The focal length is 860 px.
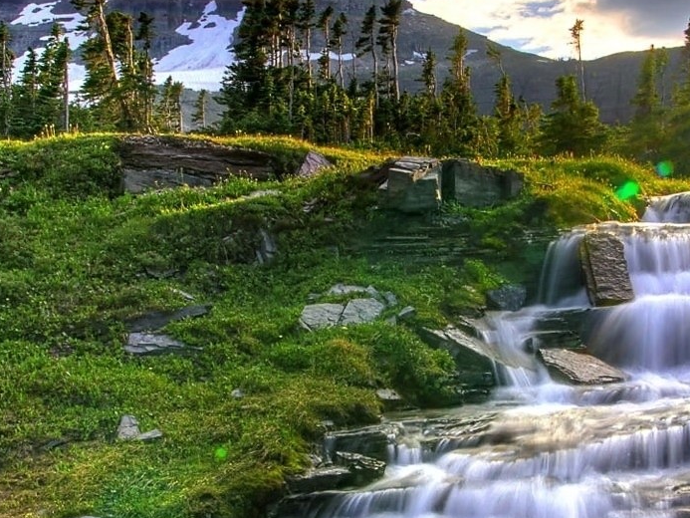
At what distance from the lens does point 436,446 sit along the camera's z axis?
13.5m

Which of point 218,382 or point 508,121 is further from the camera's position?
point 508,121

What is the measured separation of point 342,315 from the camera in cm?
1833

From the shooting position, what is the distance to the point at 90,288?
19.6 metres

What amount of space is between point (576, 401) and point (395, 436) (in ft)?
13.4

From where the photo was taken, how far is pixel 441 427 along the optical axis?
14.4m

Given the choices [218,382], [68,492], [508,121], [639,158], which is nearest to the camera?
[68,492]

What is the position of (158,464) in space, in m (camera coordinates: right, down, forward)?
(-2.55, 2.97, 13.16)

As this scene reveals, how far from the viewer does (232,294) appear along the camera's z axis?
1976 centimetres

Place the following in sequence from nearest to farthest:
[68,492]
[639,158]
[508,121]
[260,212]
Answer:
[68,492] → [260,212] → [639,158] → [508,121]

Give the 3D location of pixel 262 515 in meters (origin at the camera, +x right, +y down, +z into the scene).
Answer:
(-1.03, 3.55, 12.32)

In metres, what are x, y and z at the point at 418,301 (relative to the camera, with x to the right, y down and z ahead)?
(1.74, 0.94, 19.03)

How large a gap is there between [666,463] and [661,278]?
9787 millimetres

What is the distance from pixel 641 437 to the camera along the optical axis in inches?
490

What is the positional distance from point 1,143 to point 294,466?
19.7 meters

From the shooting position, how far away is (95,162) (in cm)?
2687

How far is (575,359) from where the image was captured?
57.2 feet

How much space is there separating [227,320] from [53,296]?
12.7ft

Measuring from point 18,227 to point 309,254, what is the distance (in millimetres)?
7235

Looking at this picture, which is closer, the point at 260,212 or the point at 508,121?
the point at 260,212

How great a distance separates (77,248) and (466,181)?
9.80 m

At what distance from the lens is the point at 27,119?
217 ft

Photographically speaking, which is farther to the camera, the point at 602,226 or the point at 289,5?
the point at 289,5
